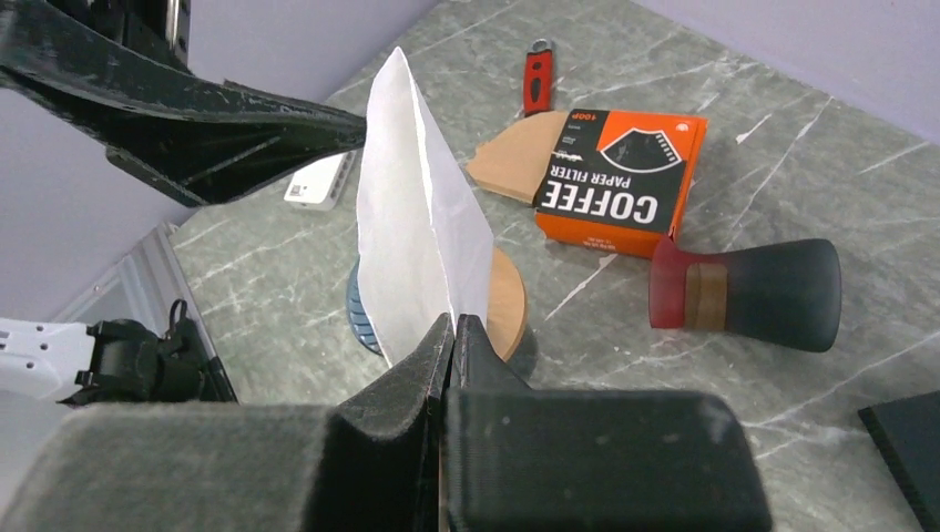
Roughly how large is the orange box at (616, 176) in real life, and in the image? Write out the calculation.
Physical size: about 14.4 cm
Opposite edges: (598, 247), (634, 112)
Size in the image = sqrt((634 - 598)^2 + (247 - 112)^2) = 140 px
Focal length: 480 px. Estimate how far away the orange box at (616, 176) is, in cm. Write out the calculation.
Distance from the camera = focal length * physical size / size in the image = 480 * 14.4 / 140 = 49.4 cm
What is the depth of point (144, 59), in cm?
14.9
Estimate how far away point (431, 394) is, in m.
0.08
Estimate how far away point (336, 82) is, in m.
0.76
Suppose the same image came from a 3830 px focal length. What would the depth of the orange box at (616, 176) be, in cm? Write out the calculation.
Distance from the camera = focal length * physical size / size in the image = 3830 * 14.4 / 140 = 393.9 cm
